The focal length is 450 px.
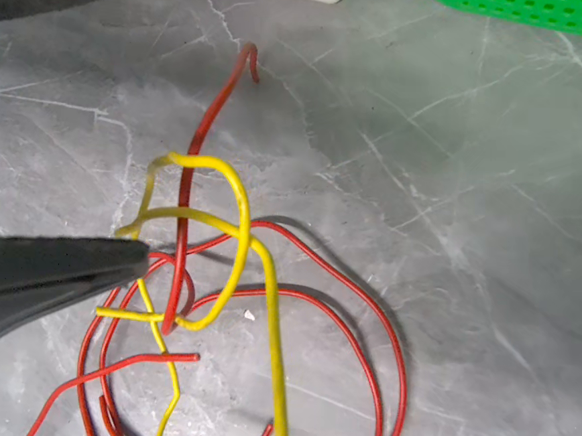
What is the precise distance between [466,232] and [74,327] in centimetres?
21.4

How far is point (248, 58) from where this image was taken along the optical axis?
0.844 feet

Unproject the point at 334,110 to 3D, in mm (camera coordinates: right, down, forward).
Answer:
(22, -50, 239)

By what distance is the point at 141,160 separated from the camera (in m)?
0.261

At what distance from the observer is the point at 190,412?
223 mm

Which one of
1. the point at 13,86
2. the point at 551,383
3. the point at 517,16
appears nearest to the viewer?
the point at 551,383

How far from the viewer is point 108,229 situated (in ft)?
0.840

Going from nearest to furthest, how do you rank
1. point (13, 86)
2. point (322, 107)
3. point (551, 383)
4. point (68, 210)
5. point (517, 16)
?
point (551, 383)
point (517, 16)
point (322, 107)
point (68, 210)
point (13, 86)

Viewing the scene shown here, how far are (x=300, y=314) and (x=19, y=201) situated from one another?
191mm

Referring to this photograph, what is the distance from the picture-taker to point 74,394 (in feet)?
0.787

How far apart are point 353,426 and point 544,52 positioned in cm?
18.4

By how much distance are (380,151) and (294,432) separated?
0.443ft

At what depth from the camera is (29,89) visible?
11.44 inches

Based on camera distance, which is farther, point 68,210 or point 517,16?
point 68,210

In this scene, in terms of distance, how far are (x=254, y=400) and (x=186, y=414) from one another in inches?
1.49

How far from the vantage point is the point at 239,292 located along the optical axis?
0.753ft

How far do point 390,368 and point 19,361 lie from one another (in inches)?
8.37

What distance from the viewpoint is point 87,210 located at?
26.2 cm

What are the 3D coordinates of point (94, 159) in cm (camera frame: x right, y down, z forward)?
(-11.8, -3.2, 26.8)

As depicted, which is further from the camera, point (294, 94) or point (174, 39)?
point (174, 39)

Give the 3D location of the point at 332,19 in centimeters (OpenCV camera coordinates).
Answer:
(2.1, -9.6, 25.0)

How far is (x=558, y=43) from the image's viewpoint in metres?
0.221

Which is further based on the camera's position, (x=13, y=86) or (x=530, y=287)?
(x=13, y=86)
